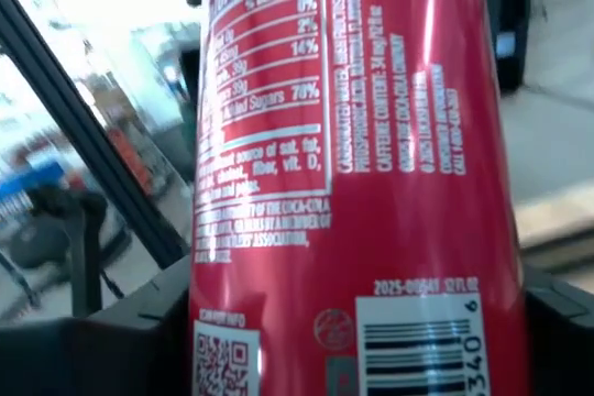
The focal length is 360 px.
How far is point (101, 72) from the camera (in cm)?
401.9
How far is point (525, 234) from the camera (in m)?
0.59
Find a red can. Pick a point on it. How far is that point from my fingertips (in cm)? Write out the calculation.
Where the fingertips would meet: pixel (337, 260), depth: about 10.9 cm
Red can: pixel (356, 289), depth: about 5.8 cm
Ahead = object depth - fingertip depth = 5.8 - 10.9 = -5.1 cm
Right of the fingertips: about -0.2 cm
Down from the fingertips: about -0.4 cm
Straight-line distance = sqrt(ahead^2 + right^2 + down^2) = sqrt((-5.1)^2 + (-0.2)^2 + (-0.4)^2) = 5.1 cm
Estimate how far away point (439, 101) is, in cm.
6.7
